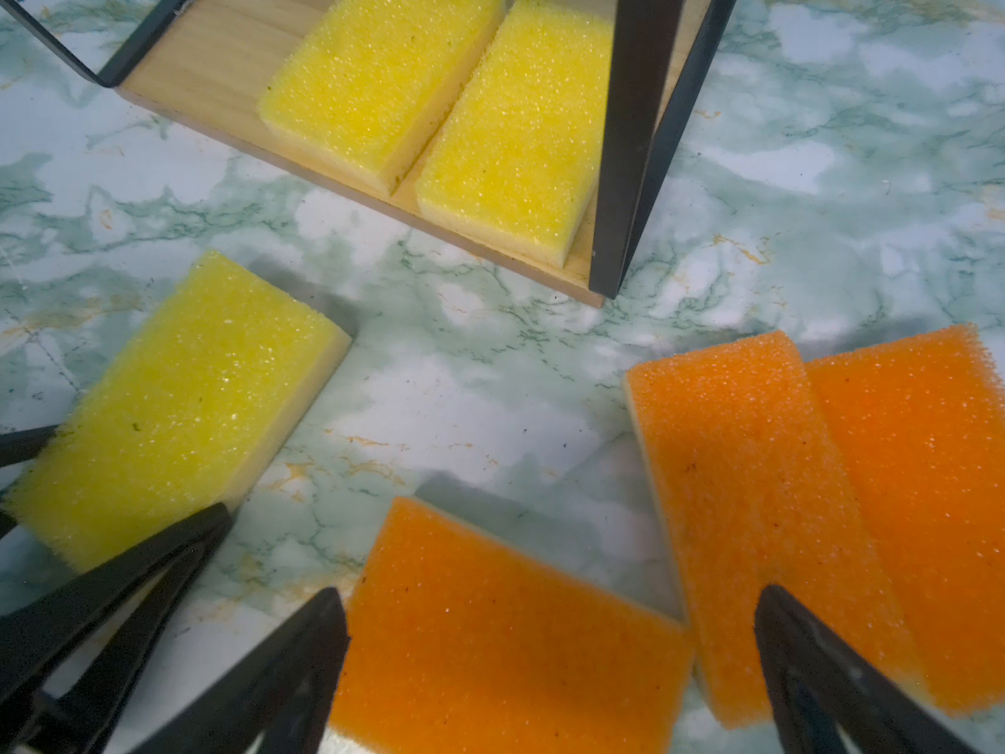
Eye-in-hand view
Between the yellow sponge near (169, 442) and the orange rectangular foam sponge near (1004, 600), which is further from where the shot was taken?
yellow sponge

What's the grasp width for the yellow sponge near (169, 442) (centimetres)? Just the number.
7.5

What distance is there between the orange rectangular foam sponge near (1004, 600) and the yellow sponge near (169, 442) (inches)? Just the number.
12.0

